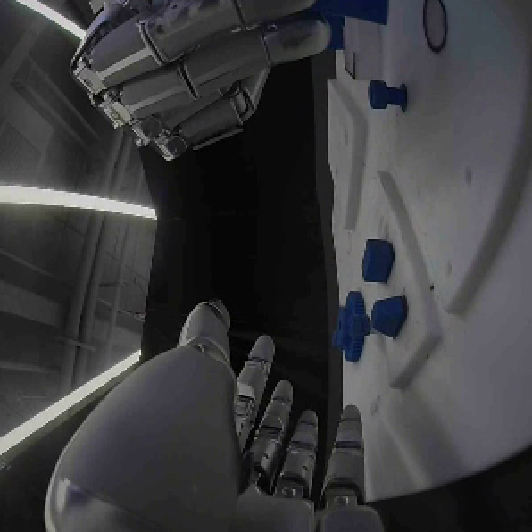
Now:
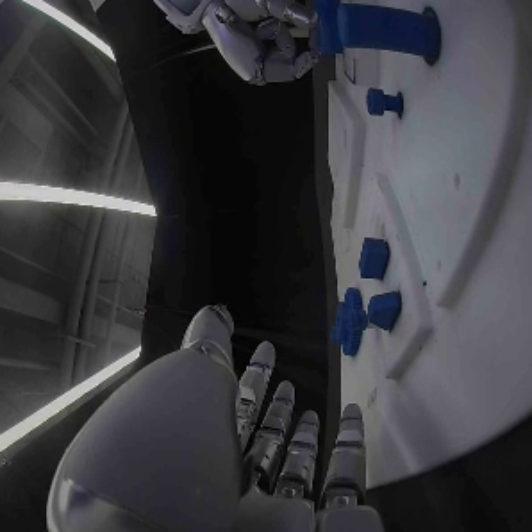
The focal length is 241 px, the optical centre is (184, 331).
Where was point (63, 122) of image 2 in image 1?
[63, 125]
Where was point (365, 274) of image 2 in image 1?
[367, 277]
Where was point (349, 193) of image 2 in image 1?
[350, 193]
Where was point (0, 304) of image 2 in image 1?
[1, 307]
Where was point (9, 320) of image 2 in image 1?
[10, 323]
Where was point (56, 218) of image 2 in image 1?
[56, 221]
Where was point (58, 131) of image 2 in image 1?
[58, 134]
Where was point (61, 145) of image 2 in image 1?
[62, 148]
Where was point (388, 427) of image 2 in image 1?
[391, 439]
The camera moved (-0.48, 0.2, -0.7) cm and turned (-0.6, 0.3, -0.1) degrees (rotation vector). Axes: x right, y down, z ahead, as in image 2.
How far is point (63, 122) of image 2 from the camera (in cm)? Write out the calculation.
Same point in image 1: (63, 125)
Lens distortion: too large to triangulate
Depth by eye ≈ 189.1 cm
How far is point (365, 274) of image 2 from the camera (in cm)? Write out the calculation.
Same point in image 1: (367, 277)
Lens distortion: too large to triangulate
Depth by eye ≈ 12.7 cm
